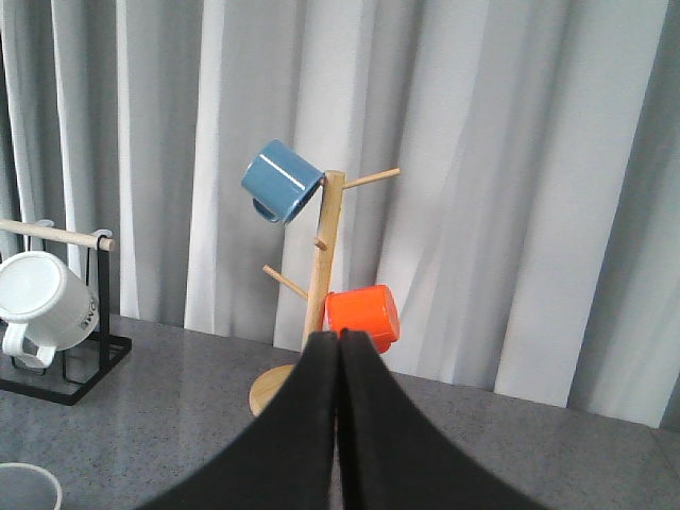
(1) the spot at (27, 438) or the spot at (184, 167) nearer to camera
A) the spot at (27, 438) B) the spot at (184, 167)
Solution: A
(2) the spot at (19, 387) or the spot at (177, 275) nearer to camera
A) the spot at (19, 387) B) the spot at (177, 275)
Solution: A
(3) the spot at (454, 205) or the spot at (102, 471) nearer to camera
A) the spot at (454, 205) B) the spot at (102, 471)
Solution: B
